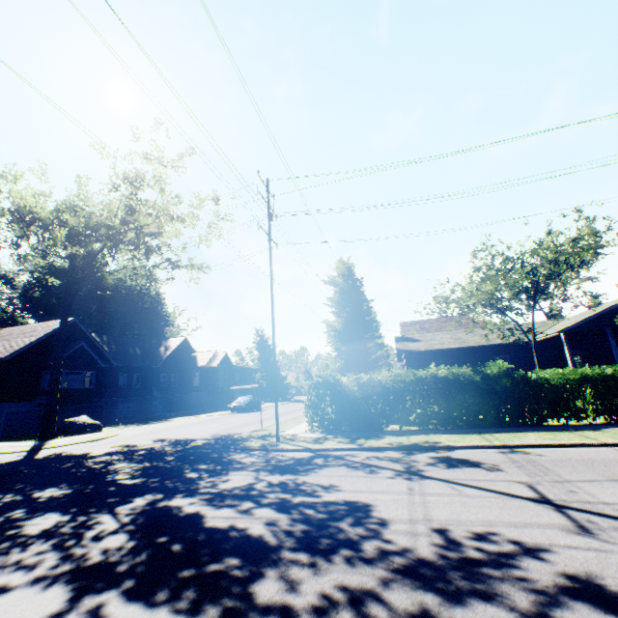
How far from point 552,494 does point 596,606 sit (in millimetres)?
3113

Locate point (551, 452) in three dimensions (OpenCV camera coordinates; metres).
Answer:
(6.40, 3.78, 8.15)

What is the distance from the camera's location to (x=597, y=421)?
12.3m

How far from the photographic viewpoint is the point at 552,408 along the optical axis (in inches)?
460

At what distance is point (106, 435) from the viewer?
60.0 feet

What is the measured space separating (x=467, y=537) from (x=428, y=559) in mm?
824

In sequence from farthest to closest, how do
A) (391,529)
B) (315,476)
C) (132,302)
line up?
(132,302)
(315,476)
(391,529)

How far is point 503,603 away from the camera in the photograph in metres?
2.84

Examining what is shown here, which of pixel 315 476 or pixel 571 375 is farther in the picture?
pixel 571 375

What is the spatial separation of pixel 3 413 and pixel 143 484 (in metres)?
26.0

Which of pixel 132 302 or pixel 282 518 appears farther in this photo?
pixel 132 302

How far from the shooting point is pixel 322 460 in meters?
9.05

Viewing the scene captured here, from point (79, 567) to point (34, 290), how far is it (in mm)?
67488

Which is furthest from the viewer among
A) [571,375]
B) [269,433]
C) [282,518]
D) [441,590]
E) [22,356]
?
[22,356]

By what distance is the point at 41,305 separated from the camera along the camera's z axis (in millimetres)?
49750

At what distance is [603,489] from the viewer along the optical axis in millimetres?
5406

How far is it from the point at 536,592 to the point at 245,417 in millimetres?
24721

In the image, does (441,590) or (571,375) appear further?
(571,375)

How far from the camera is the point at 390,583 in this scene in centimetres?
324

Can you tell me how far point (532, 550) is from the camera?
3658 millimetres

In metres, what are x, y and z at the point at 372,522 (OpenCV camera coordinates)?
(0.96, 3.25, 4.70)

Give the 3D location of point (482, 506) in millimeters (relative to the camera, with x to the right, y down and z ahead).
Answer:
(2816, 3208, 5020)

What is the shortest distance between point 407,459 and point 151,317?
196ft
